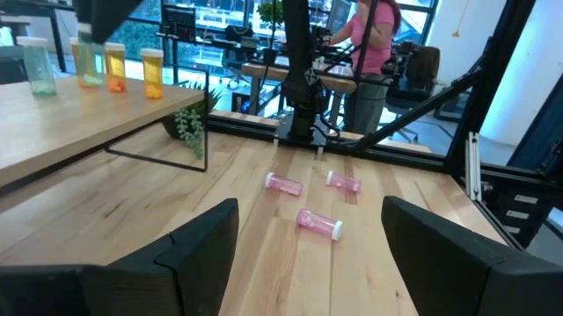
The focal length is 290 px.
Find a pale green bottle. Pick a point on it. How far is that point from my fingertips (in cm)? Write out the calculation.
Where the fingertips would meet: pixel (310, 210), depth ~ 11.0 cm
Pale green bottle: pixel (35, 67), depth ~ 31.8 cm
Forward = object depth - fingertip depth = 31.8 - 11.0 = 20.8 cm
Right of the fingertips ~ -29.1 cm
Down from the fingertips ~ -12.5 cm
Distance = sqrt(forward**2 + right**2 + down**2) = sqrt(20.8**2 + (-29.1)**2 + (-12.5)**2) = 37.9 cm
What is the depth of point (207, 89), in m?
0.461
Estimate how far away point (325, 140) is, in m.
0.689
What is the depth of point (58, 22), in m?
3.415
